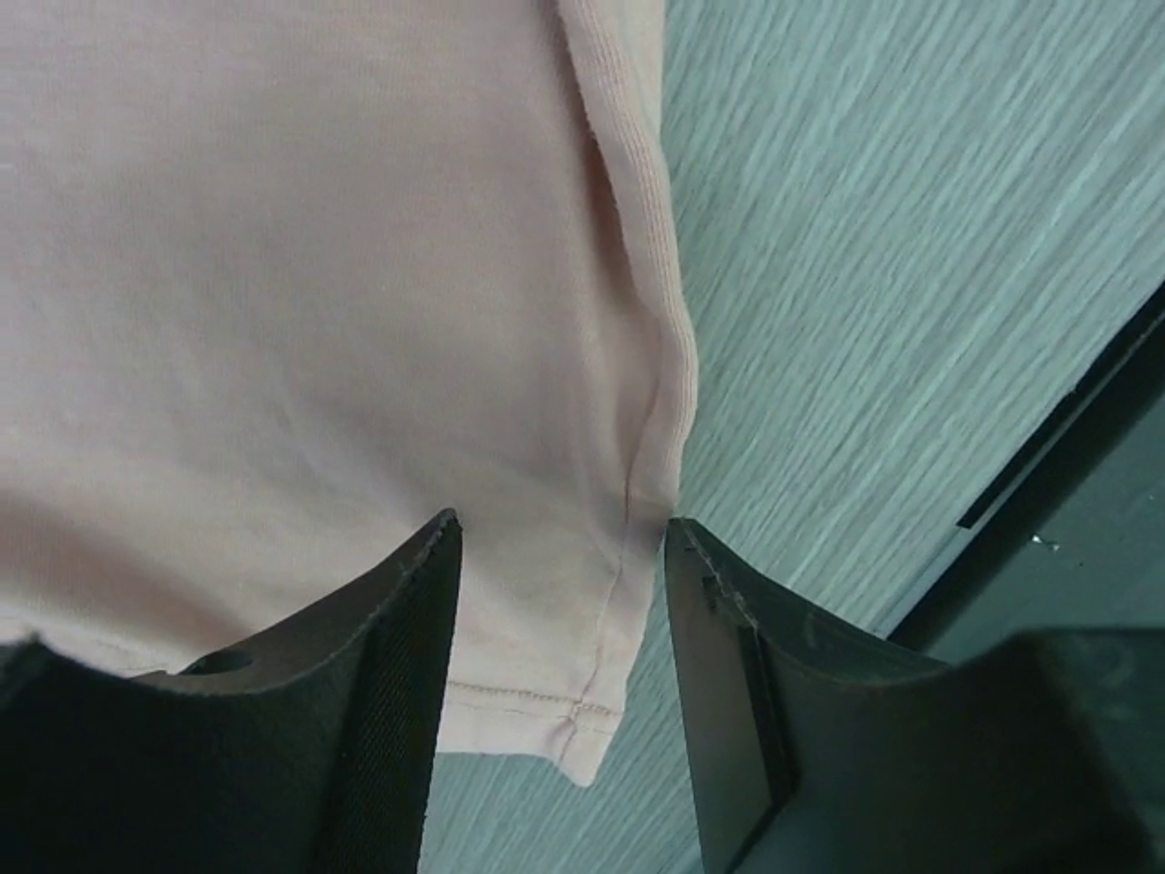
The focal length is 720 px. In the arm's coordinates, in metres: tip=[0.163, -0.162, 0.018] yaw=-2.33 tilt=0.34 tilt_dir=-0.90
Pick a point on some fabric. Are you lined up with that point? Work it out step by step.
Fabric: pixel (341, 274)
Going straight down, the gripper lands at: (566, 504)
Error right in the image ≈ -0.038 m
Error up in the image ≈ 0.053 m
Image right, in the arm's axes = (cos(yaw), sin(yaw)) = (cos(-2.33), sin(-2.33)) = (-0.688, -0.725)
Image up, in the arm's axes = (-sin(yaw), cos(yaw)) = (0.725, -0.688)
Move = error right · image right + error up · image up = -0.038 · (-0.688, -0.725) + 0.053 · (0.725, -0.688) = (0.065, -0.009) m
New position = tip + move = (0.163, -0.162) + (0.065, -0.009) = (0.228, -0.171) m
Distance to move = √(0.065² + (-0.009)²) = 0.066 m
Lined up (within 0.02 m)? 0.066 ≥ 0.02, so no
